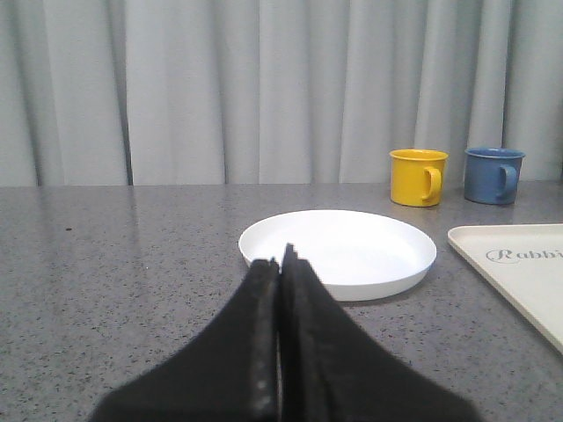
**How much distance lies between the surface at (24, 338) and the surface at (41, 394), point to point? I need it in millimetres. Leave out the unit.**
69

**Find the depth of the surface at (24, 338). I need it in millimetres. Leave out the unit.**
301

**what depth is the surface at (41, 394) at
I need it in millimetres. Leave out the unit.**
247

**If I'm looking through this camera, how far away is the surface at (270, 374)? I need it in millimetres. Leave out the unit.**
63

